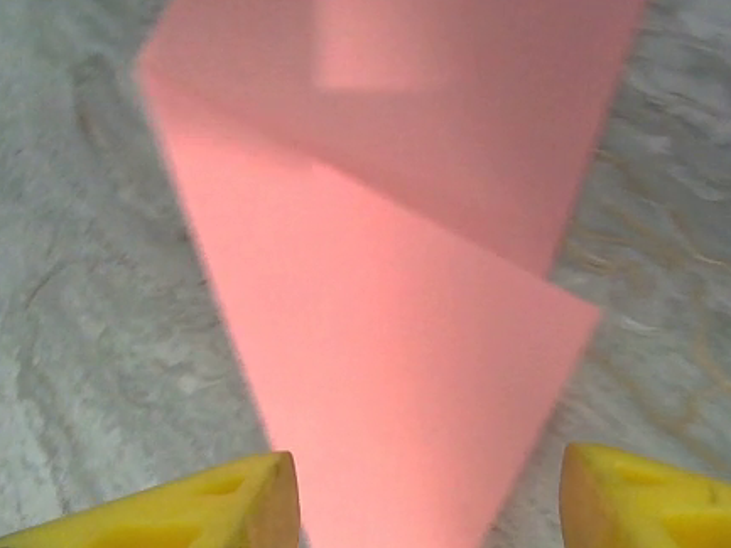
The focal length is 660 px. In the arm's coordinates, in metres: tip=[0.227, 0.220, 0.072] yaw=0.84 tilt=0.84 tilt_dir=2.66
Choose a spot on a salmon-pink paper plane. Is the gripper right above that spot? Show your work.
Salmon-pink paper plane: pixel (384, 54)
Going straight down, the gripper lands at: (485, 480)
Offset right in the image ≈ -0.013 m
Offset up in the image ≈ 0.085 m
Image right, in the arm's axes = (cos(yaw), sin(yaw)) = (cos(0.84), sin(0.84)) = (0.667, 0.745)
Image up, in the arm's axes = (-sin(yaw), cos(yaw)) = (-0.745, 0.667)
Move = offset right · image right + offset up · image up = -0.013 · (0.667, 0.745) + 0.085 · (-0.745, 0.667) = (-0.072, 0.047) m
Goal = tip + move = (0.227, 0.220) + (-0.072, 0.047) = (0.155, 0.267) m
Distance to move = √((-0.072)² + 0.047²) = 0.086 m
Lined up (within 0.02 m)? 0.086 ≥ 0.02, so no
